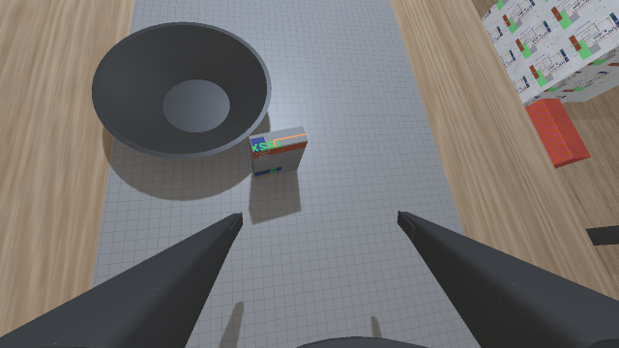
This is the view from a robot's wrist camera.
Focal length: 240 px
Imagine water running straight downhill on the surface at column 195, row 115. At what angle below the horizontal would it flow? 0 degrees
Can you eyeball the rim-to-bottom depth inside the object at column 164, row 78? 36mm
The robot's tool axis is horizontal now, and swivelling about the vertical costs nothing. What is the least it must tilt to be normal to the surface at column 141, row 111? 50 degrees
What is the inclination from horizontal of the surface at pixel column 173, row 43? 41 degrees
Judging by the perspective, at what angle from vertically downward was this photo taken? 22 degrees
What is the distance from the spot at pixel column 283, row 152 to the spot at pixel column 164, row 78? 169mm
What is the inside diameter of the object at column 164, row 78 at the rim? 152mm
